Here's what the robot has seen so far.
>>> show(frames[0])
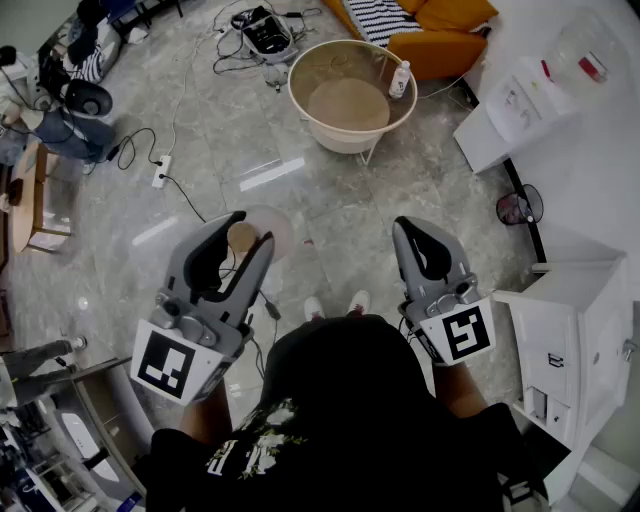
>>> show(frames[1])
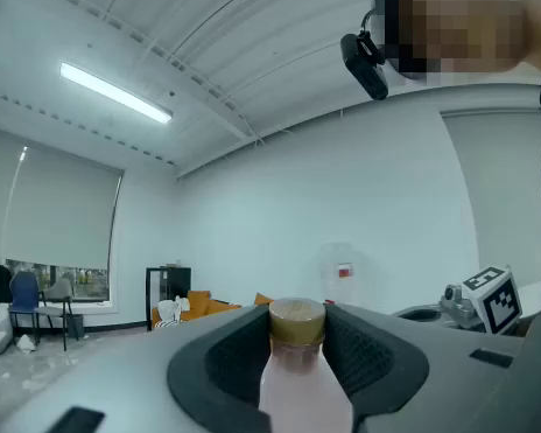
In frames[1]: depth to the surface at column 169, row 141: 2.66 metres.
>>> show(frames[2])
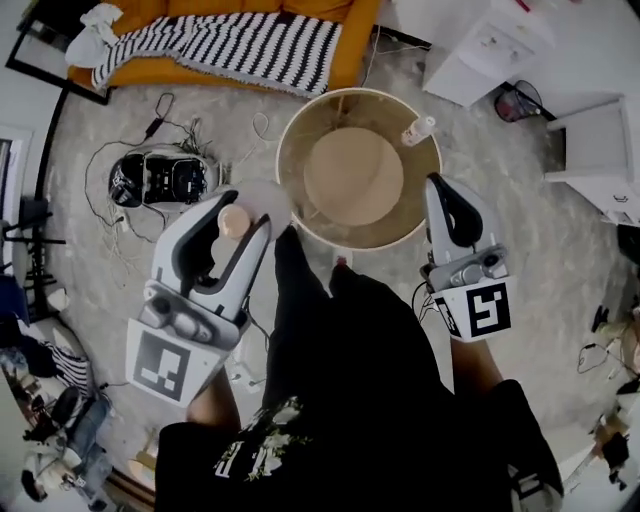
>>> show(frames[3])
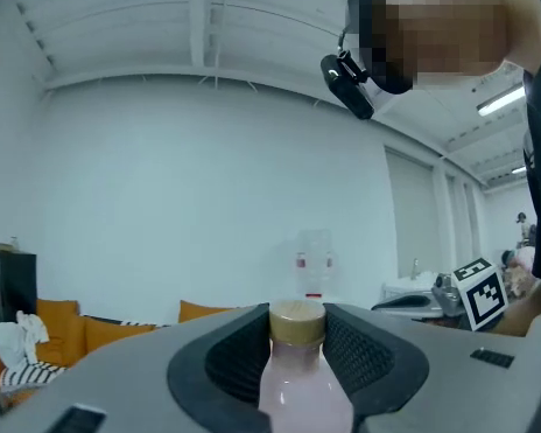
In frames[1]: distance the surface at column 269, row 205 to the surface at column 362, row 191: 1.06 metres.
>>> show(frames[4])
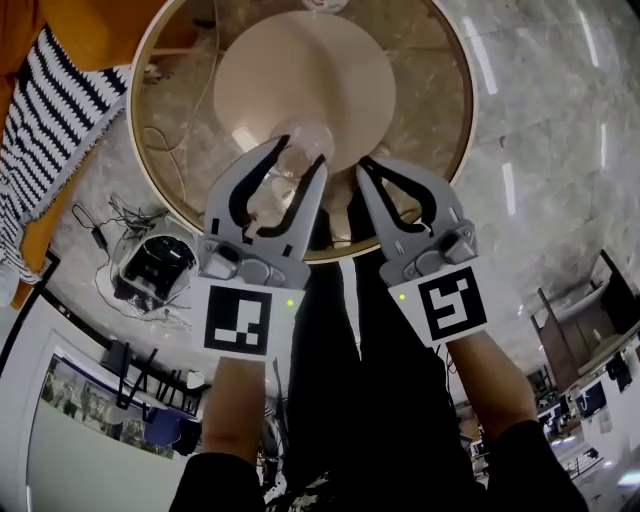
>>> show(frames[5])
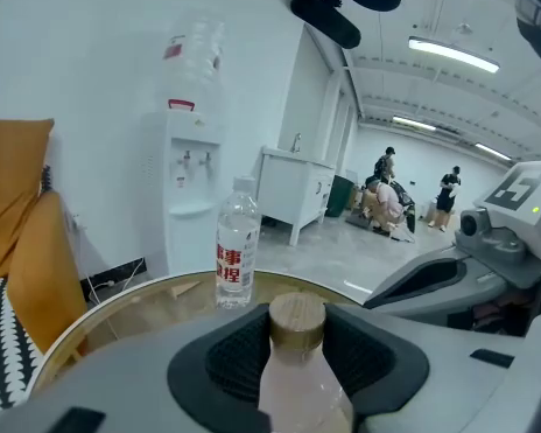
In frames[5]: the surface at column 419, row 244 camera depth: 2.27 metres.
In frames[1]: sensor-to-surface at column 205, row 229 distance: 2.78 metres.
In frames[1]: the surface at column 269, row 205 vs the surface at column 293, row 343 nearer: The surface at column 293, row 343.
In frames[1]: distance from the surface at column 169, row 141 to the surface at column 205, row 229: 1.58 metres.
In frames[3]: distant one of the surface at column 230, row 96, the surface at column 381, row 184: The surface at column 381, row 184.
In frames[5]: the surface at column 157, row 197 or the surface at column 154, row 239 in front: The surface at column 157, row 197.
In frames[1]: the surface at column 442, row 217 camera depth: 1.05 metres.
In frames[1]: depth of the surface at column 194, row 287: 2.70 metres.
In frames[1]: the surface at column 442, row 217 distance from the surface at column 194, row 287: 3.35 metres.
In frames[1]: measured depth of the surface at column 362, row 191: 1.51 metres.
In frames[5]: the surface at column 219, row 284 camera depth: 0.29 metres.
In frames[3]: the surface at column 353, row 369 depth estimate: 0.06 metres.
